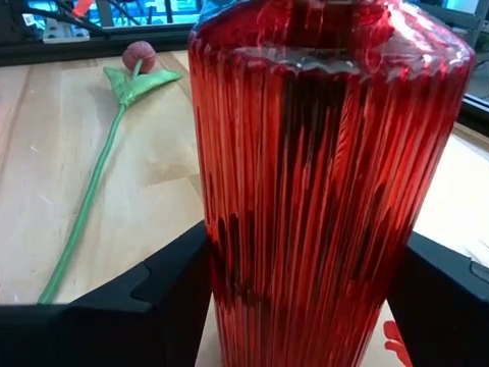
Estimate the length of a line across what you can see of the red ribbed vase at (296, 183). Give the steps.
True size ≈ 5.0 cm
Opposite edges: (202, 183), (430, 183)
Size in pixels = 430 - 202 = 228 px
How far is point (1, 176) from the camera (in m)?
0.21
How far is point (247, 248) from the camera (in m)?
0.07
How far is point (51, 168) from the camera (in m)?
0.22
